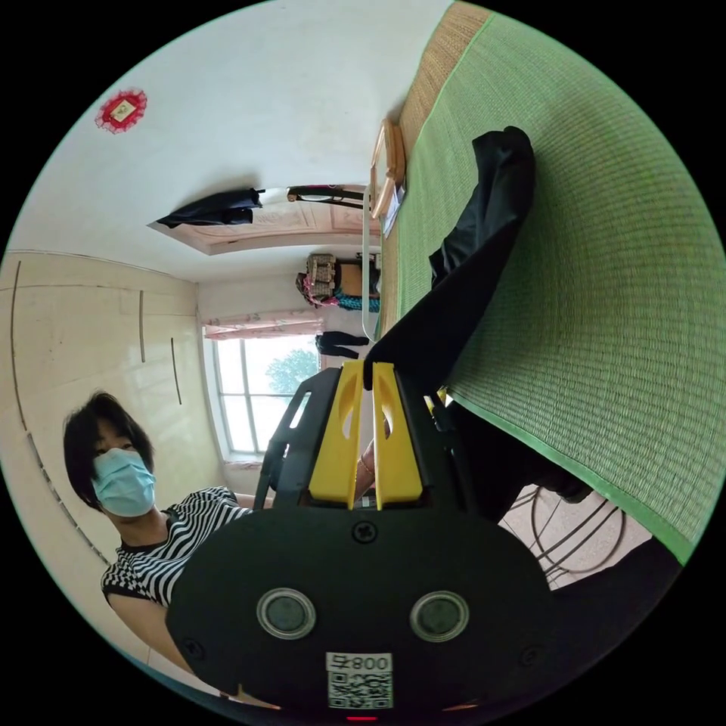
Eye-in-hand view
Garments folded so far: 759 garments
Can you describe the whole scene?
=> A gripper with yellow jaws holds a piece of black fabric in a pale-walled room, seen through a round fisheye view. A person wearing a face mask is at the lower left, with a bright window behind. A woven surface fills the right side, and more clothes and other items are visible in the background.
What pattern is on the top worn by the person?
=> Black and white stripes
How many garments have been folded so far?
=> 759 garments
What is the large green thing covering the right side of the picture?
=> A woven mat
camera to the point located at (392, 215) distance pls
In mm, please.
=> 1037 mm
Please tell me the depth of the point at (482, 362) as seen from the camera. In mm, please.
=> 393 mm
